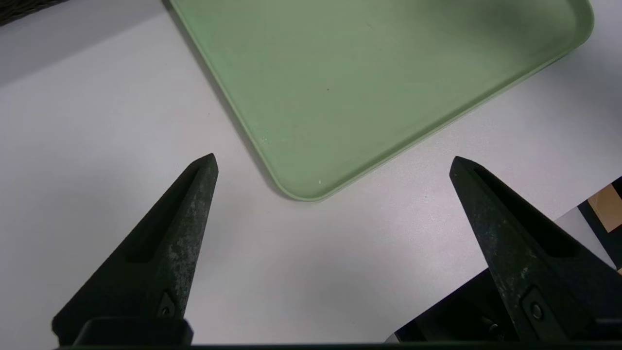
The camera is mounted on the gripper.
the point at (346, 237) distance from viewpoint: 29.2 cm.
camera depth of the point at (344, 214): 29.4 cm.
est. distance the point at (451, 185) to the point at (457, 275): 8.7 cm.
spatial distance the point at (333, 266) to the point at (344, 214): 4.8 cm.
the point at (376, 53) depth: 31.1 cm.
the point at (333, 266) camera range: 28.9 cm.
true distance the point at (346, 237) to the point at (376, 53): 18.3 cm.
